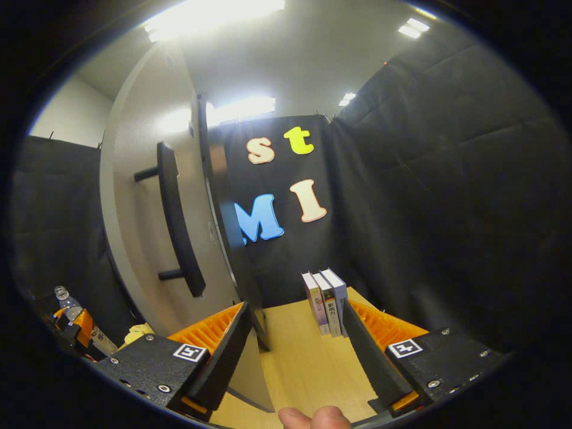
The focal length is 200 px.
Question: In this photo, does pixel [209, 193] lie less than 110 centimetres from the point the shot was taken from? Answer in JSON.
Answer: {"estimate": true}

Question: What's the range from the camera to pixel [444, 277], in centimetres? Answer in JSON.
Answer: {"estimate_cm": 56.8}

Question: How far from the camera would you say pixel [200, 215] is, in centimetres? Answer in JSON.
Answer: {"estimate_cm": 35.3}

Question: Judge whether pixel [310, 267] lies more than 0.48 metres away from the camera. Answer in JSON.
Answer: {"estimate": true}

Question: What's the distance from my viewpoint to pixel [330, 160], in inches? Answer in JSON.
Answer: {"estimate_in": 51.3}

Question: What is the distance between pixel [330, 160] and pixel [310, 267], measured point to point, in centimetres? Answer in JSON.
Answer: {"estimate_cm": 84.4}

